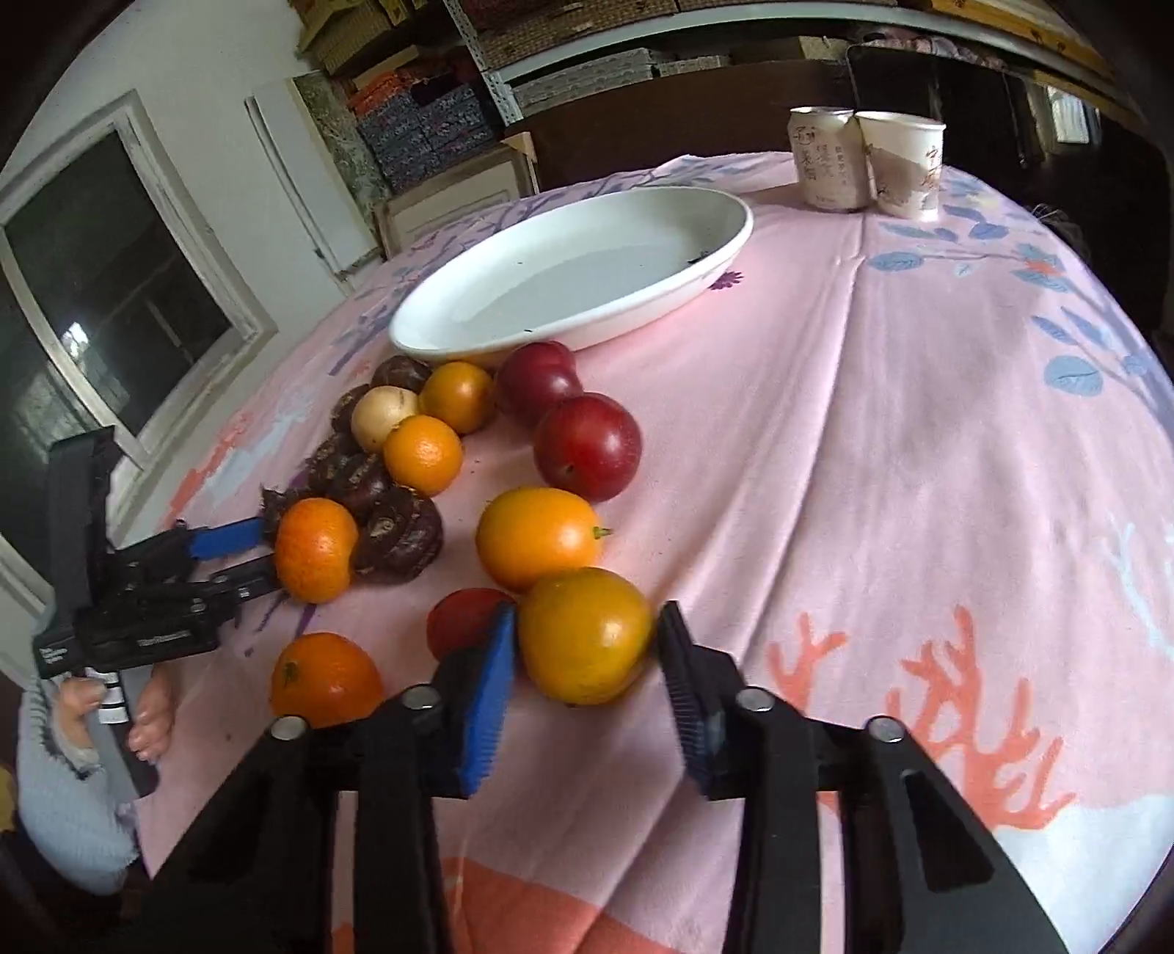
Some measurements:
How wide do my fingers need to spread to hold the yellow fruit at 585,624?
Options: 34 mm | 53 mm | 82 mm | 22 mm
34 mm
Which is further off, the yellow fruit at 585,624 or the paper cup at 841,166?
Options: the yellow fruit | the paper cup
the paper cup
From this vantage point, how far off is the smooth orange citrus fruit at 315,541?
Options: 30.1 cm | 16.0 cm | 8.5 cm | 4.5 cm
16.0 cm
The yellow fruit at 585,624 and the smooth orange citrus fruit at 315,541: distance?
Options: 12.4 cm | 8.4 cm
12.4 cm
